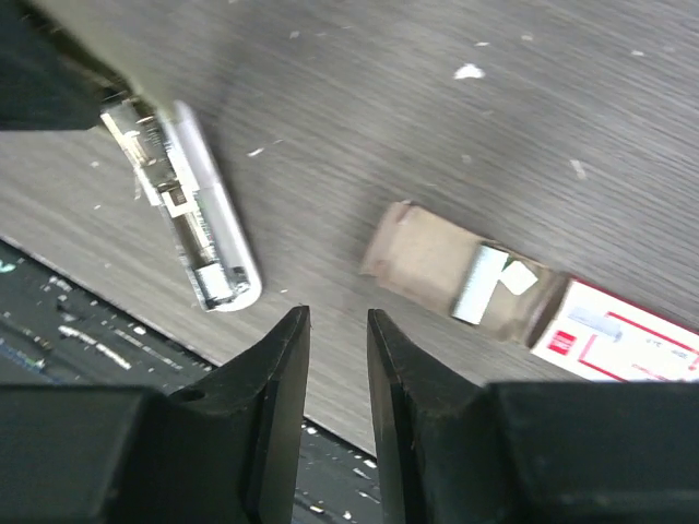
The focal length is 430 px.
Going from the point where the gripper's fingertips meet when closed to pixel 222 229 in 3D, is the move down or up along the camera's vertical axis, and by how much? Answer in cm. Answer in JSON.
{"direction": "up", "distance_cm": 3.6}

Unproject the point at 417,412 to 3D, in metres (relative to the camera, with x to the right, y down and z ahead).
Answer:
(0.010, 0.020, 0.060)

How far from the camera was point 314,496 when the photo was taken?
243 millimetres

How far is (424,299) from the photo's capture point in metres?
0.21

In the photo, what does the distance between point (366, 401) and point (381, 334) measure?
124 millimetres

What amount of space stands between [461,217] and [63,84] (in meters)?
0.16

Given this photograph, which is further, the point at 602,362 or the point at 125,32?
the point at 125,32

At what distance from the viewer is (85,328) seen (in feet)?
0.82

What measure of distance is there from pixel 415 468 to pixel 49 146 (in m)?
0.26

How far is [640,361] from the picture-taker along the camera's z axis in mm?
187

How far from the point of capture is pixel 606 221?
19.0 centimetres

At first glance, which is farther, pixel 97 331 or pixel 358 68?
pixel 97 331

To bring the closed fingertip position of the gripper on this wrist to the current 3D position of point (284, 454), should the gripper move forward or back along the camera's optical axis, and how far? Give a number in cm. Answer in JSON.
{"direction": "back", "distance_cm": 5.6}

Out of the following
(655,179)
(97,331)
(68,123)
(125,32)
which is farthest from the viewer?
(97,331)

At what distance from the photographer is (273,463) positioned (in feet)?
0.26

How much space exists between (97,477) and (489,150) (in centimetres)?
19.6

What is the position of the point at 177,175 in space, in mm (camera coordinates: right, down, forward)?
(-72, -40, 185)

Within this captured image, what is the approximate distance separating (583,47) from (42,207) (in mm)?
287

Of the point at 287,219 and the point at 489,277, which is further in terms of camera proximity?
the point at 287,219

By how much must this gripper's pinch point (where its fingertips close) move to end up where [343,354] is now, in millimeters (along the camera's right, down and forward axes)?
(2, 28, 75)

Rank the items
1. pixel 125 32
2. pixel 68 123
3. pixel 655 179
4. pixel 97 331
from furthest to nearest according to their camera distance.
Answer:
pixel 97 331 > pixel 125 32 > pixel 655 179 > pixel 68 123

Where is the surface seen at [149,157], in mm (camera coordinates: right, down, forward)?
(-80, -45, 176)

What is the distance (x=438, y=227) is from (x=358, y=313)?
0.192ft

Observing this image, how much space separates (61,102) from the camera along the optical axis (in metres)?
0.13

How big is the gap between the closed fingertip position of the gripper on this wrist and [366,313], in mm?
70

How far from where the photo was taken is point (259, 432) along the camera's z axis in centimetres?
6.7

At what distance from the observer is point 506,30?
7.25 inches
